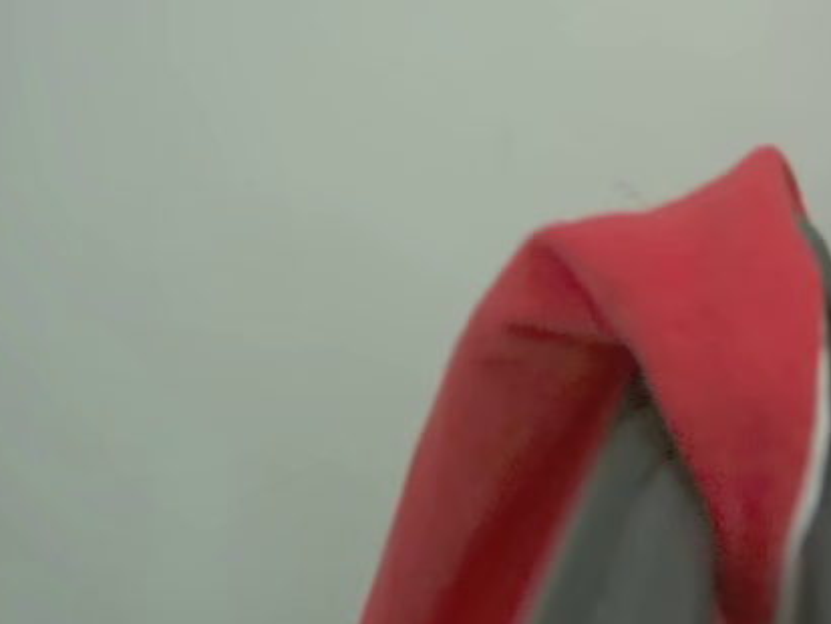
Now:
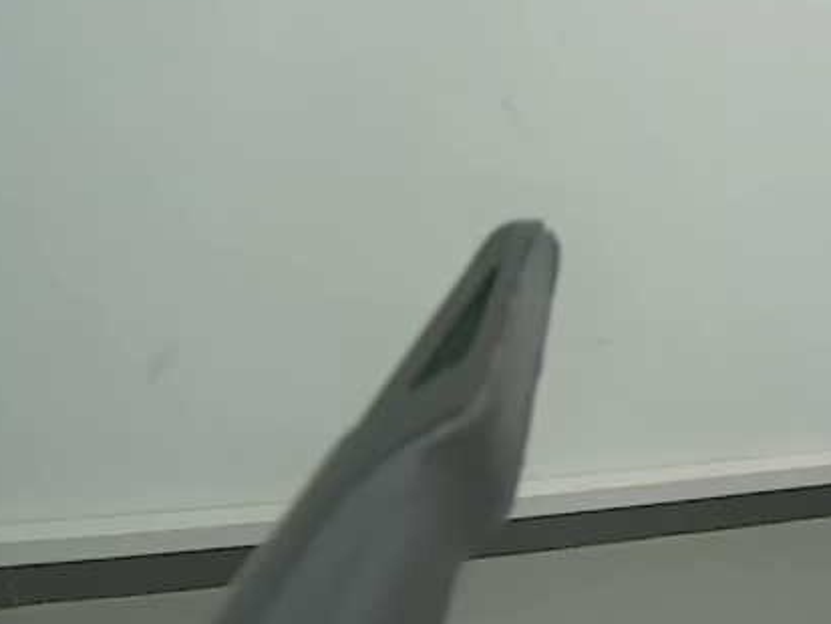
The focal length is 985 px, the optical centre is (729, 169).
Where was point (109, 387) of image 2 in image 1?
out of view
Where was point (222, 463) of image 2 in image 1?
out of view
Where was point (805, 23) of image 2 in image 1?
[291, 262]
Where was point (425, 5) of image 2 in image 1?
out of view
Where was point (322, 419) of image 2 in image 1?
out of view
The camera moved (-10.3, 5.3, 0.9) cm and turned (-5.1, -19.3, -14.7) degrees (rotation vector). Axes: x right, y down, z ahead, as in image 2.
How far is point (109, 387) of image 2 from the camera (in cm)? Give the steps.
Same point in image 1: out of view, so can't triangulate
Depth ≈ 59.6 cm
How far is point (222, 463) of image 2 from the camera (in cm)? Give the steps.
Same point in image 1: out of view, so can't triangulate
Depth ≈ 64.6 cm
